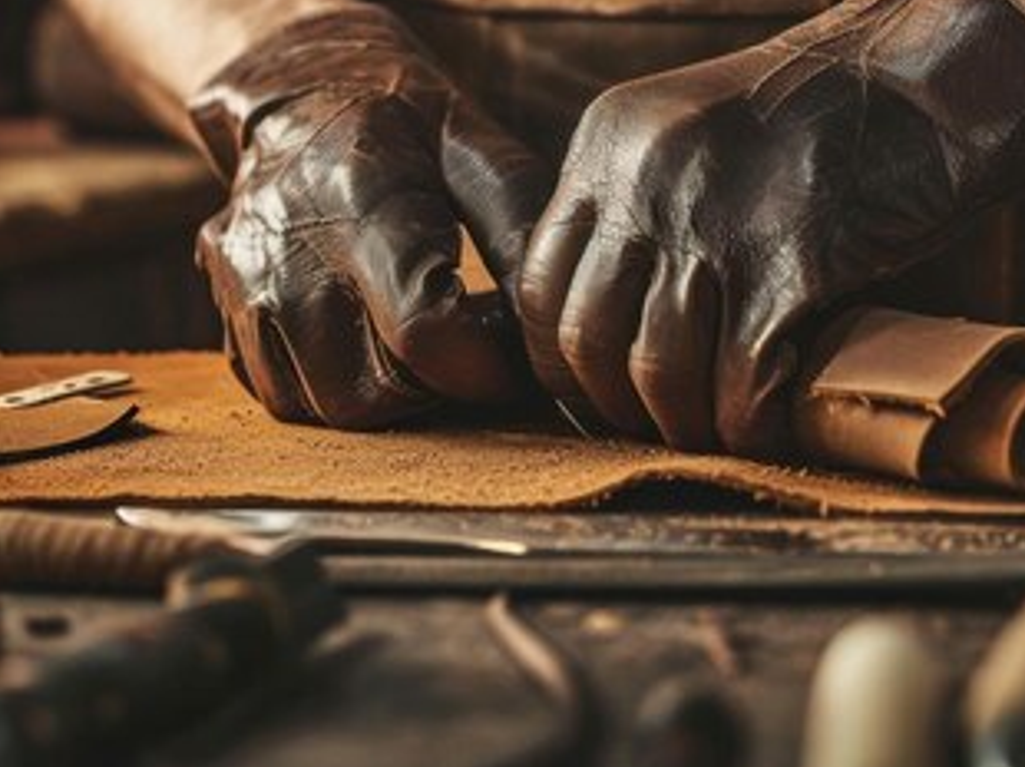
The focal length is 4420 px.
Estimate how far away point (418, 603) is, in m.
1.220
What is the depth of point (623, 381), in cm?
140.9
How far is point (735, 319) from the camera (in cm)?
139.2
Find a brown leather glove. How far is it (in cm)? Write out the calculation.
Location: (785, 193)
Edge pixels: (540, 371), (1023, 21)
Apparent size = √((1023 − 540)² + (371 − 21)²) = 596 px
Real size ≈ 19.0 cm
Distance = focal length × real size / apparent size = 4420 × 19.0 / 596 = 140.9 cm
